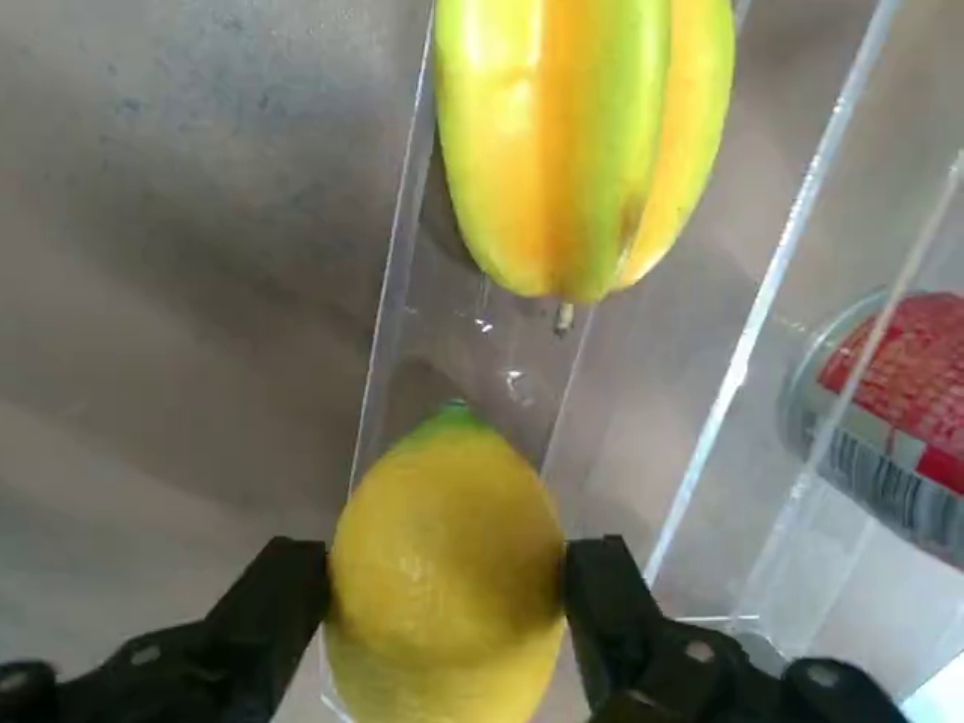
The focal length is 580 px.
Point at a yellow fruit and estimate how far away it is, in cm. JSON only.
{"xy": [443, 628], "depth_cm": 11.8}
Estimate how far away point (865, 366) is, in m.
0.124
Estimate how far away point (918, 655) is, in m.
0.365
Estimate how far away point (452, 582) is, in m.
0.120
